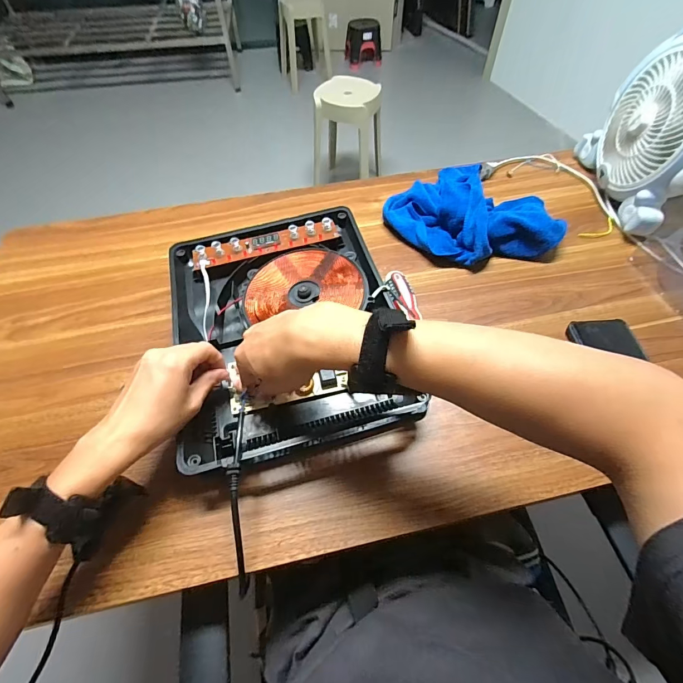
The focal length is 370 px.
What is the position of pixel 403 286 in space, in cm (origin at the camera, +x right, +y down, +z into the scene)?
(8.6, -7.7, 51.2)

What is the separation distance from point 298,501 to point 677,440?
12.62 inches

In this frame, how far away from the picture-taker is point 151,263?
592 mm

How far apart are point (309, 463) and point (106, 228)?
21.29 inches

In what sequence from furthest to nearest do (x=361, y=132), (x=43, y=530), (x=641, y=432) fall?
1. (x=361, y=132)
2. (x=43, y=530)
3. (x=641, y=432)

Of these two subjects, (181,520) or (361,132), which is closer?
(181,520)

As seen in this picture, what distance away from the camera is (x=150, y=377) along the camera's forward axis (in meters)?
0.347

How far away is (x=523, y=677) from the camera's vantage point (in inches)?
10.01

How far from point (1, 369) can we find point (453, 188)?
0.695m

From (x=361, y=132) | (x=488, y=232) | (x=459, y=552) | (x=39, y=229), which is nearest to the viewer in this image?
(x=459, y=552)

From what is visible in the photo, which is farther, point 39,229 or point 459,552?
point 39,229

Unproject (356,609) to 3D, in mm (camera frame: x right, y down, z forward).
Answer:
(17, 292, 402)

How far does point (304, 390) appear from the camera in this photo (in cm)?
43.1

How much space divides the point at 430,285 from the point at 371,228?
0.163m

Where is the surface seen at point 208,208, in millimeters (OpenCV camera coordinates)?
(-244, -243, 676)

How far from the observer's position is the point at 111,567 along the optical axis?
36.0cm

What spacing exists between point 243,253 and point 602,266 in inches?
21.59

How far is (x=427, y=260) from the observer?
1.918ft

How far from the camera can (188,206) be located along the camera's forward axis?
676 mm

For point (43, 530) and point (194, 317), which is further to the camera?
point (194, 317)

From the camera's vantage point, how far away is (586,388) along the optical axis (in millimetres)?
223

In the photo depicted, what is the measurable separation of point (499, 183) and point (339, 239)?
36.3cm

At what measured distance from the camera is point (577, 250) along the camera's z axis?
0.603m
